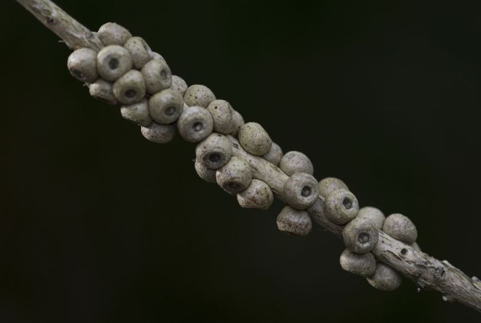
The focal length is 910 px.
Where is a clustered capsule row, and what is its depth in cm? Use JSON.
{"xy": [215, 148], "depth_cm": 11.7}
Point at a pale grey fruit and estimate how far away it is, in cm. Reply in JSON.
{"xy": [83, 64], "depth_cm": 11.2}
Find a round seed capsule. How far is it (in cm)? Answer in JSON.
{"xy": [300, 191], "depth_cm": 11.9}
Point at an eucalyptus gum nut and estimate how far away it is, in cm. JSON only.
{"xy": [294, 221], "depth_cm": 12.1}
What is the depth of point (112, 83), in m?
0.114
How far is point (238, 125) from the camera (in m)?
0.123
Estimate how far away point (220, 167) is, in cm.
11.8
